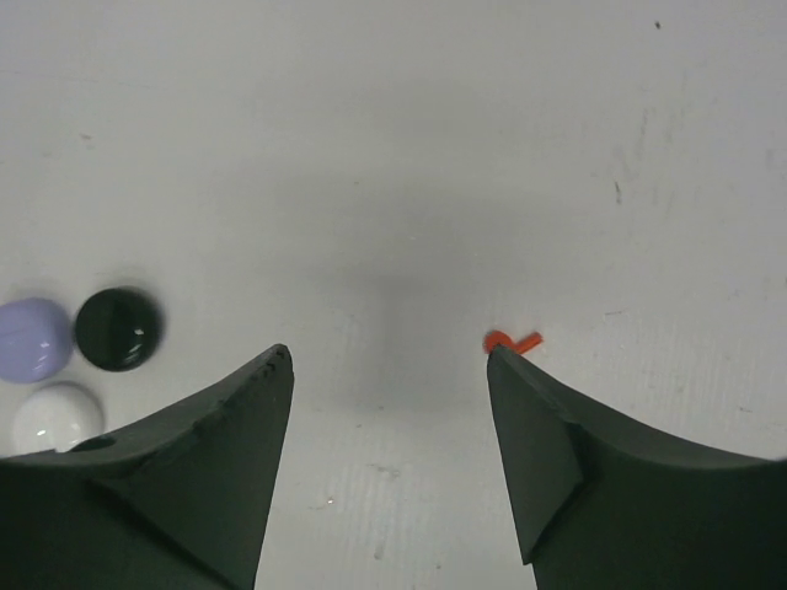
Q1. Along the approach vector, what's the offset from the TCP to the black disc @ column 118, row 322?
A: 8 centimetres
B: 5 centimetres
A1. A

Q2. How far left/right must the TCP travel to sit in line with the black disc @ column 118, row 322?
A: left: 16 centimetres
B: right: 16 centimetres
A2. A

